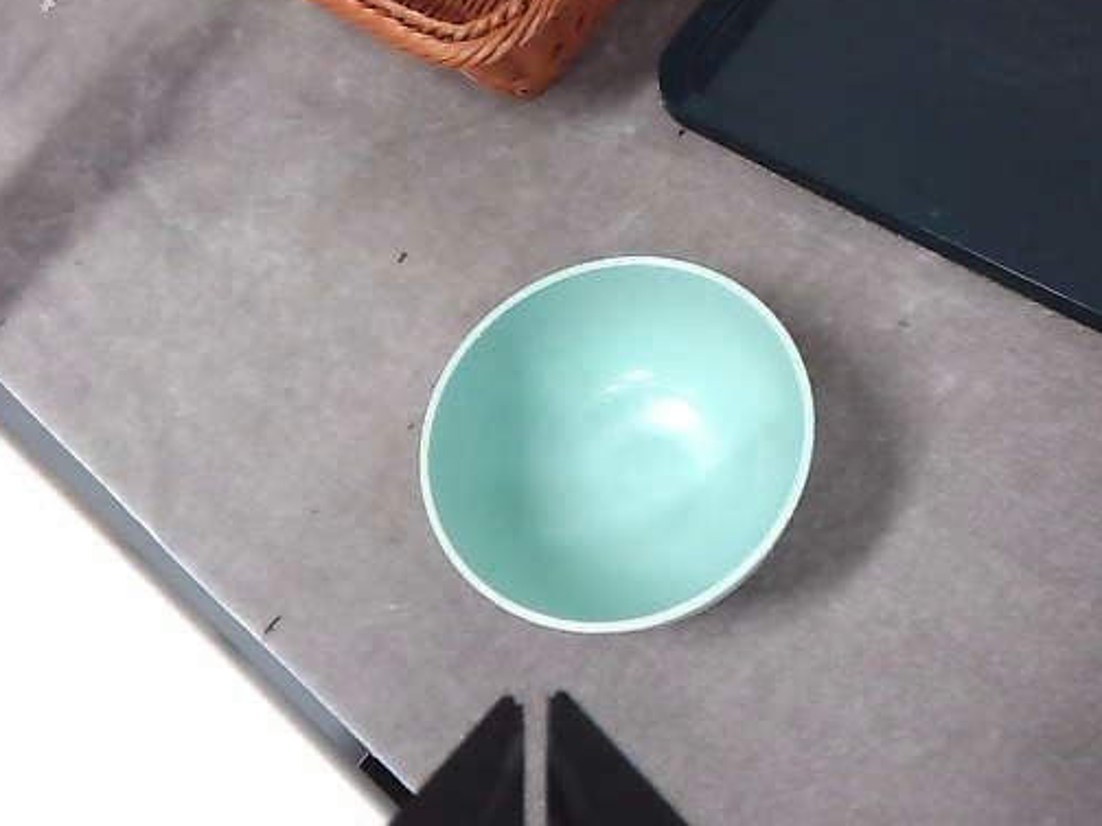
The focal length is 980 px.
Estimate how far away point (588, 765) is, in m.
0.10
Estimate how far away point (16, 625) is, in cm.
41.1
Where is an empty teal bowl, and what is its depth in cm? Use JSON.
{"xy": [616, 441], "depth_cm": 34.6}
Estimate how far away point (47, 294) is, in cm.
46.8
